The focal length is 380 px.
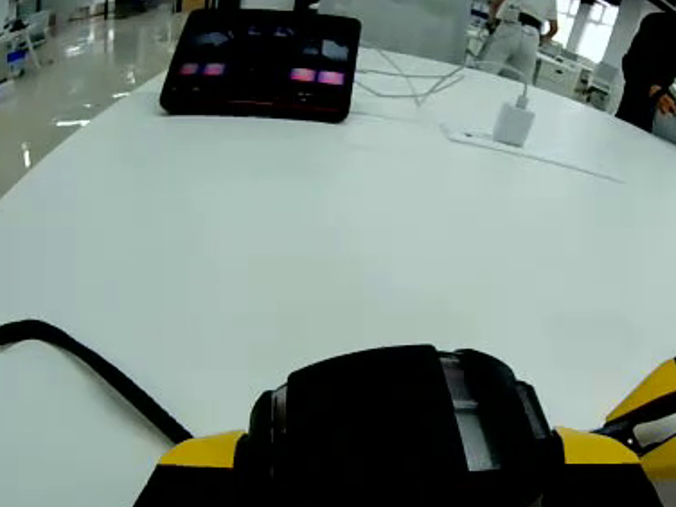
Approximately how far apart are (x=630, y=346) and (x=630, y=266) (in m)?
0.114

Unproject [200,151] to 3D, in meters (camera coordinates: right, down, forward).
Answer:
(-0.133, -0.095, 0.336)

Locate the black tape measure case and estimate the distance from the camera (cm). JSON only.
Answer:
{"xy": [394, 444], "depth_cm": 7.3}

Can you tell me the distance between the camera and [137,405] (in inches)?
5.25

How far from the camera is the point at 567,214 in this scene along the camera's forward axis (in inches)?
12.98

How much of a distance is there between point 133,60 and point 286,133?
12.785ft

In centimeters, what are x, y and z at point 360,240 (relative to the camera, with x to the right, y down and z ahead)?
(1.5, -0.9, 25.7)

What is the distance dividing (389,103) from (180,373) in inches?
18.41

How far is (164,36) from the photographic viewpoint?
3.746 metres

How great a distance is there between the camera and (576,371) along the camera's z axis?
0.181 m

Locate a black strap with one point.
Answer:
(85, 355)

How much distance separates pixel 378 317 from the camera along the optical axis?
20.4 cm

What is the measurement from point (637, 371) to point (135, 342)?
0.299 meters

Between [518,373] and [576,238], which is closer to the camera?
[518,373]

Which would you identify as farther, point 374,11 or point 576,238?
point 374,11

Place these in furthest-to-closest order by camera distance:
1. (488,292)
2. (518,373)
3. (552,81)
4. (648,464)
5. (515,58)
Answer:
(552,81) > (515,58) > (488,292) > (518,373) > (648,464)

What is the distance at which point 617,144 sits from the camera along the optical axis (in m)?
0.636

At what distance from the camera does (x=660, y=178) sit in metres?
0.526

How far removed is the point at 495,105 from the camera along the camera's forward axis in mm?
635
